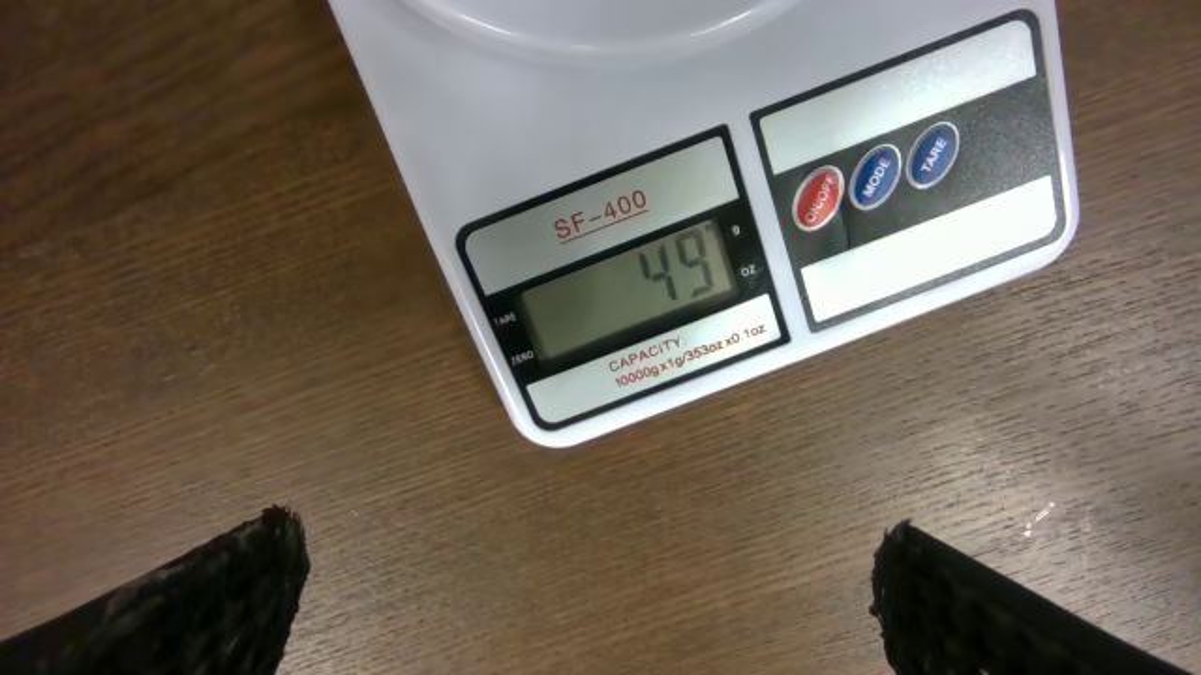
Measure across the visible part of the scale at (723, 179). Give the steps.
Physical size ≈ 16.2 cm
Opposite edges: (423, 223), (1076, 223)
Size in pixels = 1076 - 423 = 653 px
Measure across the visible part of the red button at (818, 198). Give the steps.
Physical size ≈ 1.6 cm
Opposite edges: (803, 230), (834, 168)
Size in pixels = sqrt((834 - 803)^2 + (230 - 168)^2) = 69 px
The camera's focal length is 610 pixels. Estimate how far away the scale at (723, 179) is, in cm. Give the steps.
Distance = focal length * physical size / size in pixels = 610 * 16.2 / 653 = 15.1 cm
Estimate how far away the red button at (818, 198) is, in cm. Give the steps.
Distance = focal length * physical size / size in pixels = 610 * 1.6 / 69 = 14.1 cm
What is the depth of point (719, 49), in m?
0.137
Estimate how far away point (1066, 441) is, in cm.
17.8
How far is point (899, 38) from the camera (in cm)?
13.9
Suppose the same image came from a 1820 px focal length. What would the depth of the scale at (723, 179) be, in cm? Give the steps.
Distance = focal length * physical size / size in pixels = 1820 * 16.2 / 653 = 45.2 cm
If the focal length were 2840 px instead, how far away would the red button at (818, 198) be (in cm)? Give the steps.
Distance = focal length * physical size / size in pixels = 2840 * 1.6 / 69 = 65.9 cm
